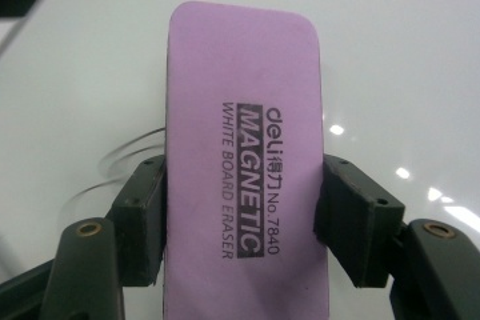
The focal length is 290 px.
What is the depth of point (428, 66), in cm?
19.0
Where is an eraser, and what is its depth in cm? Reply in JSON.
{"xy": [246, 258], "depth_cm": 8.1}
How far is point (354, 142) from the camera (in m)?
0.193
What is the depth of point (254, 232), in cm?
8.2
